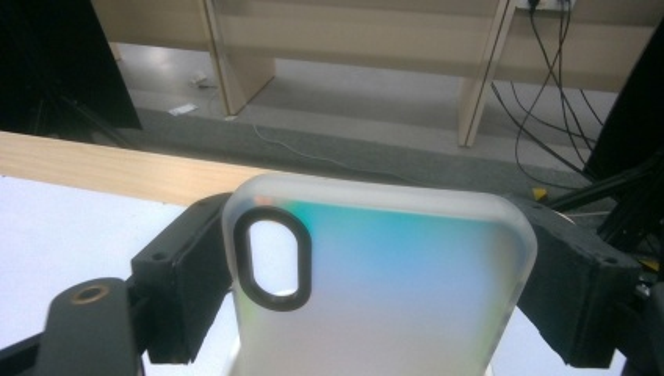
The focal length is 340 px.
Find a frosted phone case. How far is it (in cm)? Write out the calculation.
Pixel: (415, 256)
Endpoints: (234, 275), (526, 275)
Apparent span = 526 - 234 = 292 px
Physical span ≈ 7.0 cm
Depth = focal length × physical span / apparent span = 340 × 7.0 / 292 = 8.2 cm
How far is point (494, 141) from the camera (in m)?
1.628
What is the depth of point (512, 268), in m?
0.077
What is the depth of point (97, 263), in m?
0.284
